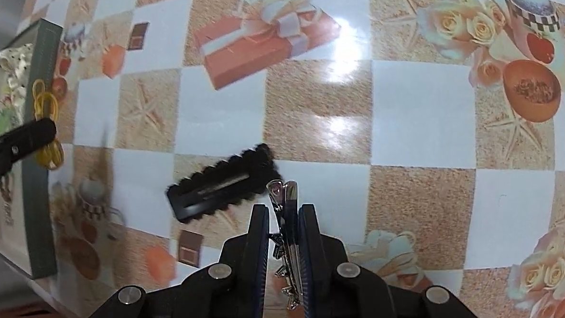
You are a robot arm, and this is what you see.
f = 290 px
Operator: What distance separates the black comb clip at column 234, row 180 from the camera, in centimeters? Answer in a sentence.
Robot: The camera is separated from the black comb clip at column 234, row 180 by 18.3 centimeters.
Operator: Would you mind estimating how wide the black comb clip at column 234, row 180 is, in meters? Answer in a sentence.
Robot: The real width of the black comb clip at column 234, row 180 is roughly 0.028 meters.
